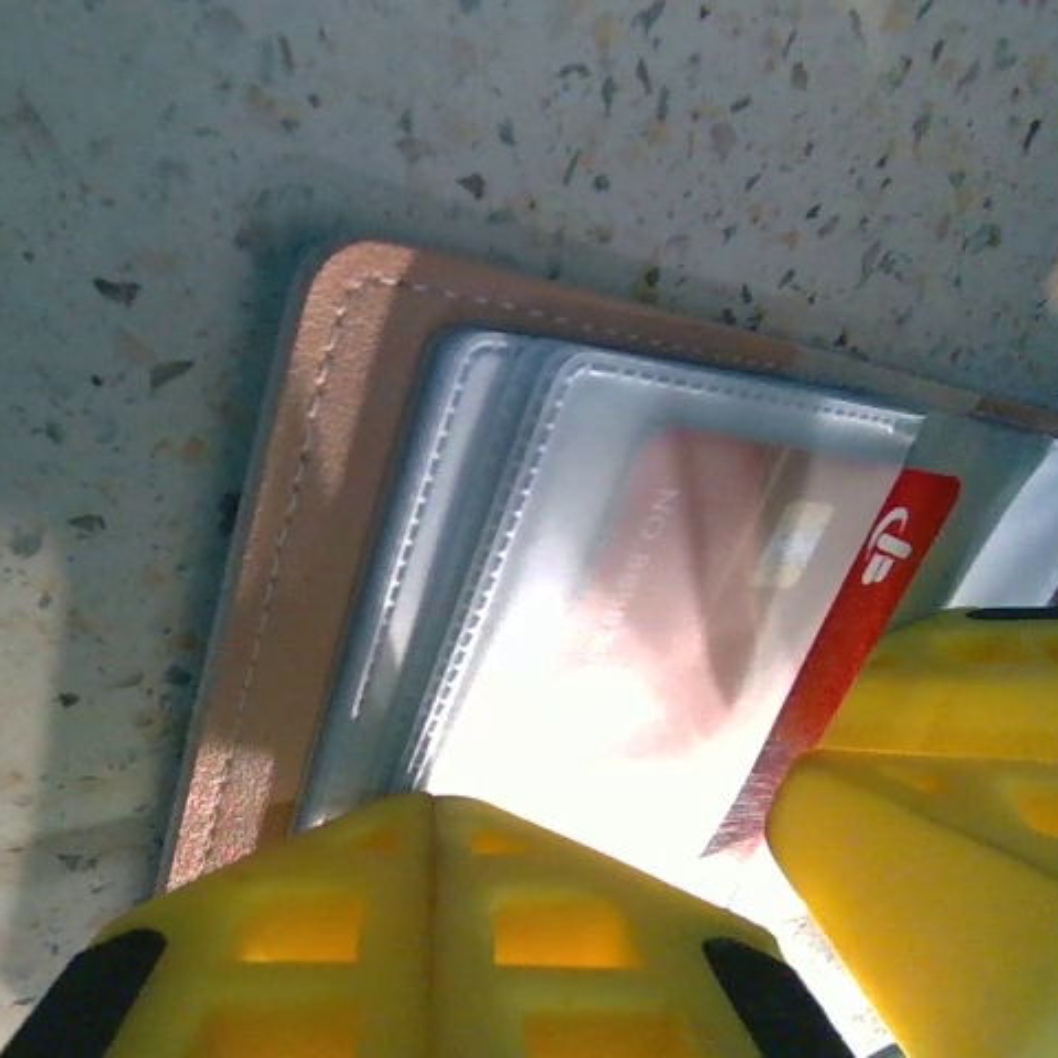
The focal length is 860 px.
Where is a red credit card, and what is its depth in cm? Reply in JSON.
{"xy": [920, 501], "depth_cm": 10.6}
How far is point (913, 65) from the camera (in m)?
0.09
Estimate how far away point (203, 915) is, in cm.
6.5
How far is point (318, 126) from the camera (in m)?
0.07
